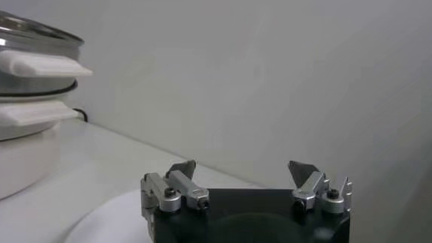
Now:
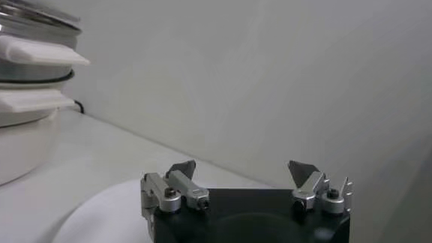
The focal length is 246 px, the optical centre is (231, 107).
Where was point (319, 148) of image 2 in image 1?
[323, 153]
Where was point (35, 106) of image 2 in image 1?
[39, 119]
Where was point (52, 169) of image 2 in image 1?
[56, 179]
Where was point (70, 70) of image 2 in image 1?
[74, 81]
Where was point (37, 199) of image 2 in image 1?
[42, 210]
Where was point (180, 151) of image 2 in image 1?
[182, 157]
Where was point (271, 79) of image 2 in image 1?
[272, 84]
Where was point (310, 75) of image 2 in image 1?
[311, 80]
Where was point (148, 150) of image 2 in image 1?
[151, 158]
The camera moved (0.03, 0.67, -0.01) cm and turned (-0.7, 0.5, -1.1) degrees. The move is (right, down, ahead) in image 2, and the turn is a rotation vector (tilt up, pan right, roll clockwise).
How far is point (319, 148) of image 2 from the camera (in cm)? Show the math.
Same point in image 1: (323, 153)
Lens distortion: small
Corrected for the turn = (323, 153) rotated by (0.7, -0.5, 1.1) degrees = (319, 151)
Parallax in y = 151 − 148 = 3 px, too small to triangulate
Depth by eye ≈ 55.5 cm
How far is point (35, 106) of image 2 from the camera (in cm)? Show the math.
Same point in image 1: (39, 119)
Lens distortion: small
Corrected for the turn = (39, 119) rotated by (0.7, -0.5, 1.1) degrees = (35, 112)
Parallax in y = 112 − 106 = 6 px, too small to triangulate
Depth by eye ≈ 27.4 cm
